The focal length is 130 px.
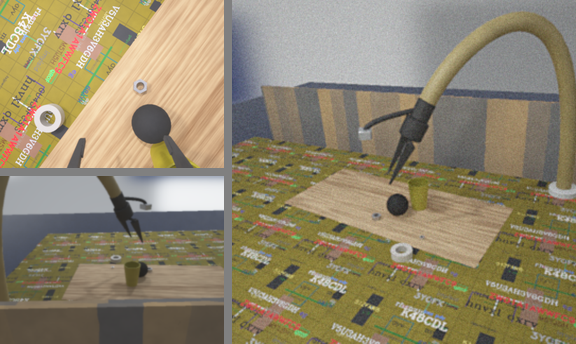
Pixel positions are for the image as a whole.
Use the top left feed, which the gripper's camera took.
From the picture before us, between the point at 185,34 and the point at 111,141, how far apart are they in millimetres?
272

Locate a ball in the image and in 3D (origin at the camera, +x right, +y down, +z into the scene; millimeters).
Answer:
(151, 123), at (62, 63, 207)

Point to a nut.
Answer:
[143, 84]

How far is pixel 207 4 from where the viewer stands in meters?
0.273

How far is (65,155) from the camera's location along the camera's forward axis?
0.279m

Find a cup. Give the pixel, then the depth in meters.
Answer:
[163, 156], 0.209 meters

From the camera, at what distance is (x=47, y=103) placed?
0.925 ft

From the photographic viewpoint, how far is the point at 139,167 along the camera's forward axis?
10.77 inches

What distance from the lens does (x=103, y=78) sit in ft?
0.914

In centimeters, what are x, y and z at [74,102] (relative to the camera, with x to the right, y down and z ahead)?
(-8.1, 4.0, 28.0)

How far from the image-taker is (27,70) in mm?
284

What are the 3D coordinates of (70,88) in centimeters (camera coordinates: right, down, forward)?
(-8.8, 1.1, 28.1)

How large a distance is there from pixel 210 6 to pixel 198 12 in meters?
0.027

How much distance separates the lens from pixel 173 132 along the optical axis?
0.272 m

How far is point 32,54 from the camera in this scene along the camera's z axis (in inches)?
11.19

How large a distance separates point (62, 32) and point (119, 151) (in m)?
0.280

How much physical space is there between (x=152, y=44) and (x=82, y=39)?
15.0 centimetres
